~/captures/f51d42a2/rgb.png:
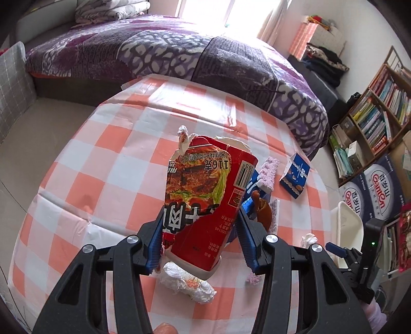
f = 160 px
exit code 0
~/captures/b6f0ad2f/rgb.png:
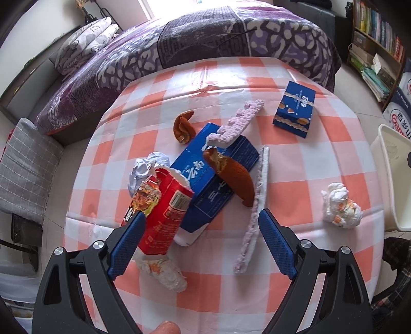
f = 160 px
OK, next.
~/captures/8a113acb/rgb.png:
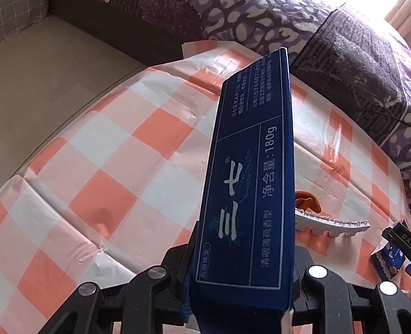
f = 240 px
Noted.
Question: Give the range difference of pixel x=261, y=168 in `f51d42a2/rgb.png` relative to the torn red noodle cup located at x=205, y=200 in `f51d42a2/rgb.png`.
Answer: approximately 8.3 in

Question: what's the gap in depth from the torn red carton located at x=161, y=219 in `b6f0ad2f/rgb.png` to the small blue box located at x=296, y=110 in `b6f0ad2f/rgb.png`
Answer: approximately 2.4 in

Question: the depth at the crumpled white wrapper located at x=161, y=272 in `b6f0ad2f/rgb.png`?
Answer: approximately 5.7 in

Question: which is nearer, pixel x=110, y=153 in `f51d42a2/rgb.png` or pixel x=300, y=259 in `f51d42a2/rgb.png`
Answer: pixel x=300, y=259 in `f51d42a2/rgb.png`

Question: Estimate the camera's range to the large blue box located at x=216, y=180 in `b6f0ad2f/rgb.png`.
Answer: approximately 6.8 in

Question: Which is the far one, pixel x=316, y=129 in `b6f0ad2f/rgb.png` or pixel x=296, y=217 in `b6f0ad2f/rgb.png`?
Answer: pixel x=316, y=129 in `b6f0ad2f/rgb.png`

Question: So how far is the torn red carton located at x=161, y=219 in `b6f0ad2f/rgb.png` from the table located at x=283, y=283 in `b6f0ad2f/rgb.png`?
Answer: approximately 6.0 in

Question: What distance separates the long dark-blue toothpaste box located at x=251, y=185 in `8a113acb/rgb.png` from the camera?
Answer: approximately 3.4 in

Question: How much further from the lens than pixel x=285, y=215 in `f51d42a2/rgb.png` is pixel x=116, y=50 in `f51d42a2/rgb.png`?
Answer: approximately 4.0 in

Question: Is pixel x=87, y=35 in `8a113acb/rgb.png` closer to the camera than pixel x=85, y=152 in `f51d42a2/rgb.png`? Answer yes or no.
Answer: no

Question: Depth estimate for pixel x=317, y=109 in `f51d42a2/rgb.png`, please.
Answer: approximately 17.0 in

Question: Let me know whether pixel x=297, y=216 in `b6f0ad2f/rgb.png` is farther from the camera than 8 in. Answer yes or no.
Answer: no

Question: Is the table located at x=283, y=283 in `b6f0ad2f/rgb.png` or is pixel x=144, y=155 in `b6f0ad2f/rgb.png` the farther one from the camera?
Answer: pixel x=144, y=155 in `b6f0ad2f/rgb.png`

